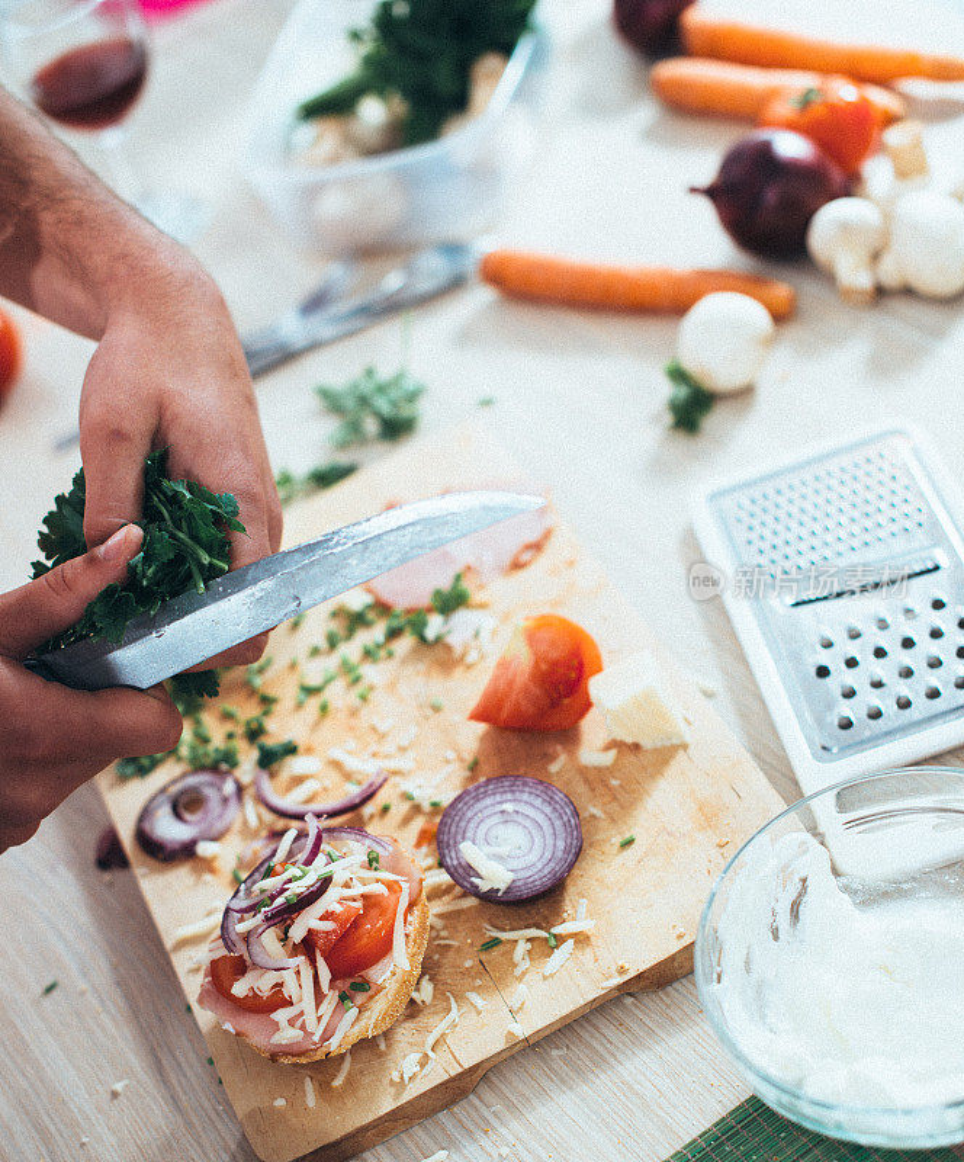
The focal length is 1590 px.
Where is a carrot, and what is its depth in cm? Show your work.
Pixel: (623, 285)
Endpoints: (481, 273), (794, 297)
Size in the image = √((794 − 481)² + (297 − 273)²) = 314 px
Physical size ≈ 17.2 cm
Depth = focal length × physical size ÷ size in the image = 1590 × 17.2 ÷ 314 = 87.1 cm
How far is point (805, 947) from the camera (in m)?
0.565
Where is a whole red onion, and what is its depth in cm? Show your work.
Pixel: (774, 191)
Endpoints: (725, 227), (823, 153)
Size in the image = √((823 − 725)² + (227 − 153)²) = 123 px
Physical size ≈ 6.4 cm
Depth = focal length × physical size ÷ size in the image = 1590 × 6.4 ÷ 123 = 82.7 cm
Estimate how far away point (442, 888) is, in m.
0.644
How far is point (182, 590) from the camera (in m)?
0.607
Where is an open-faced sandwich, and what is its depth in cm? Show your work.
Pixel: (320, 943)
Endpoints: (247, 1042), (395, 844)
Size in the image = √((395 − 247)² + (1042 − 844)²) = 247 px
Physical size ≈ 9.1 cm
Depth = focal length × physical size ÷ size in the image = 1590 × 9.1 ÷ 247 = 58.6 cm
